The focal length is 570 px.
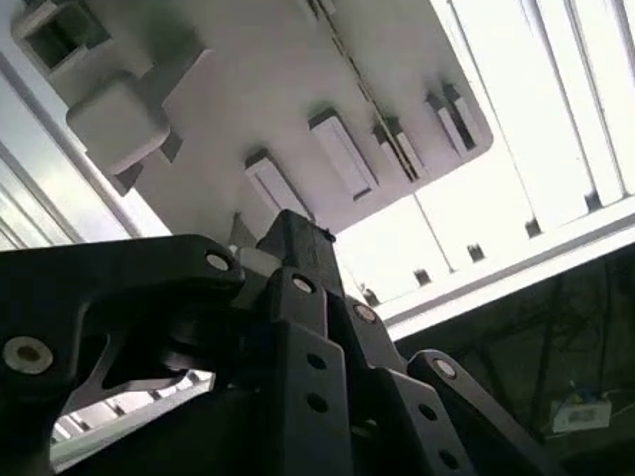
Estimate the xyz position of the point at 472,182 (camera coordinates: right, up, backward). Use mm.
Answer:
(99, 36, -381)

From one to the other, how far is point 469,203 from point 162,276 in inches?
12.43

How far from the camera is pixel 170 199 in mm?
366

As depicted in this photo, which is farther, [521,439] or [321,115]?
[321,115]

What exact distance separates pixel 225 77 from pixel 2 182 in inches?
6.68

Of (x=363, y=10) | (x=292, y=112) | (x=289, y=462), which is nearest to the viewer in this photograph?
(x=289, y=462)

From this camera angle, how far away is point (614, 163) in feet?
1.244

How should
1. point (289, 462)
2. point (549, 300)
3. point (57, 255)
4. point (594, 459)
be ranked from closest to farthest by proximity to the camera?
point (289, 462), point (57, 255), point (549, 300), point (594, 459)

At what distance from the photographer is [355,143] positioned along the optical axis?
0.349 m

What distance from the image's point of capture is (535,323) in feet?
4.663

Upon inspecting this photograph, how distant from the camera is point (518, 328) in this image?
4.672 ft

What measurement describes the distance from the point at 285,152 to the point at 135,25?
113 mm

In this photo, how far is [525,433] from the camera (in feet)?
0.375

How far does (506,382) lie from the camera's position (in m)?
1.498

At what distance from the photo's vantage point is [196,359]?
0.110 m

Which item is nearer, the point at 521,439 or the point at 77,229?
the point at 521,439

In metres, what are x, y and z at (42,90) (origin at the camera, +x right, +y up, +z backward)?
(-0.168, 0.091, -0.336)

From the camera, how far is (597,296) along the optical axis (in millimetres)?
1401

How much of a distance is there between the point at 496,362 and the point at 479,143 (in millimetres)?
1241

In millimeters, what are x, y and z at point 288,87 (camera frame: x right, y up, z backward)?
(-18, 87, -336)

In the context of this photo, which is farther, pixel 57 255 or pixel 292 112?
pixel 292 112

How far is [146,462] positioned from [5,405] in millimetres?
19

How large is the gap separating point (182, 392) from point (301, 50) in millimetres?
285
